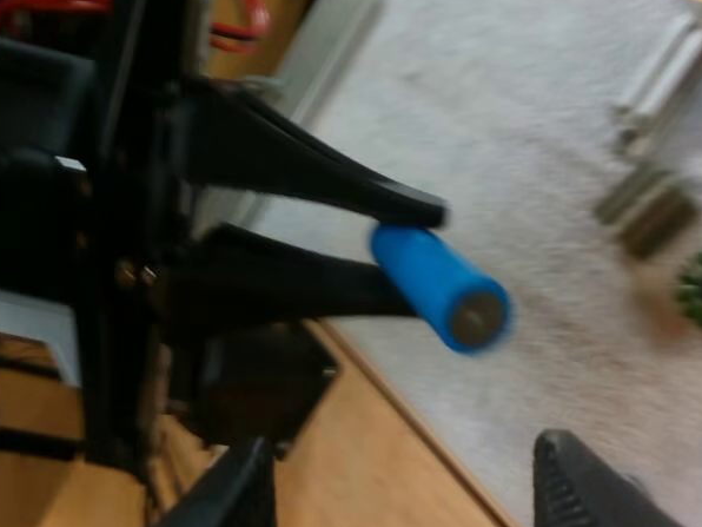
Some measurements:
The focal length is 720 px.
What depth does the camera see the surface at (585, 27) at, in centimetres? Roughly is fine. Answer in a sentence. From the lens, the surface at (585, 27) is about 47 centimetres away.
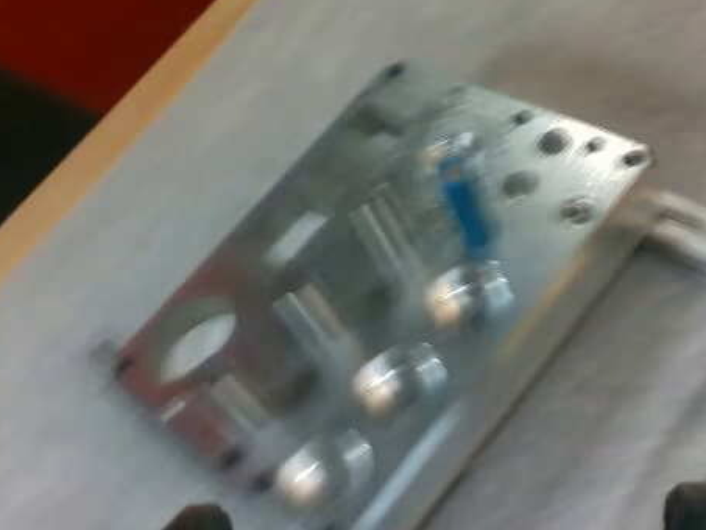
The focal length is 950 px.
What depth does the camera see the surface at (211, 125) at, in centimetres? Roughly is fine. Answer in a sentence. From the lens, the surface at (211, 125) is about 65 centimetres away.
